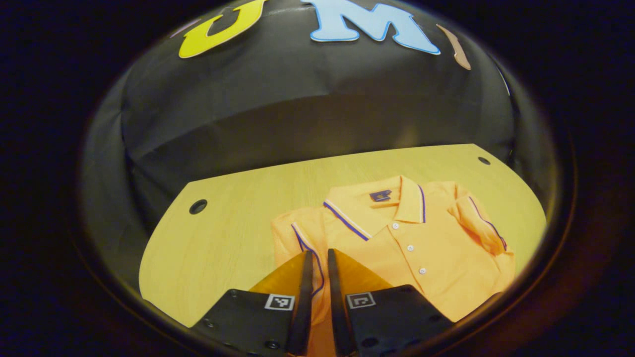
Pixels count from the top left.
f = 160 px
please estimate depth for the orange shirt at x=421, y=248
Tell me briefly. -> 15.3 centimetres from the camera.
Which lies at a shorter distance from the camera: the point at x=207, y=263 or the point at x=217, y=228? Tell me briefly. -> I'd say the point at x=207, y=263.
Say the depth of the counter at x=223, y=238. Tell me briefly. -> I'd estimate 22.1 centimetres.
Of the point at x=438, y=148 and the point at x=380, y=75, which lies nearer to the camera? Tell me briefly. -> The closer one is the point at x=380, y=75.
